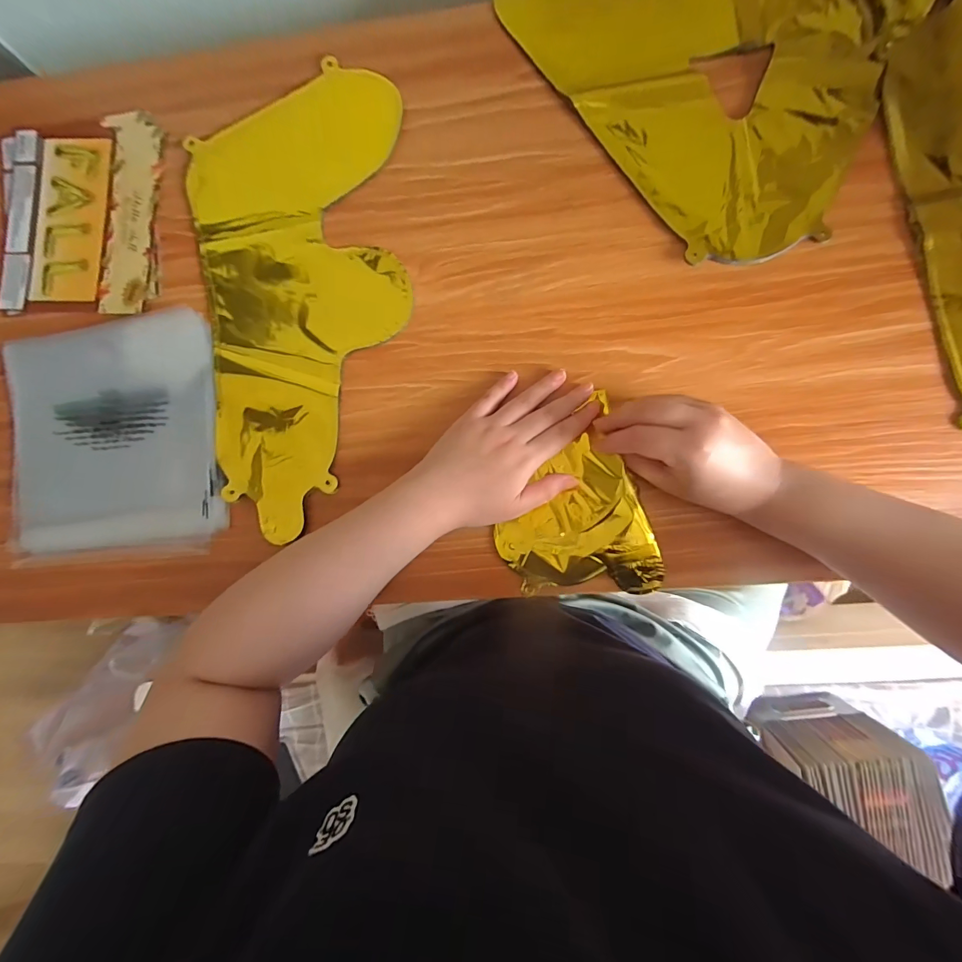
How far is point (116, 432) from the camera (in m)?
0.378
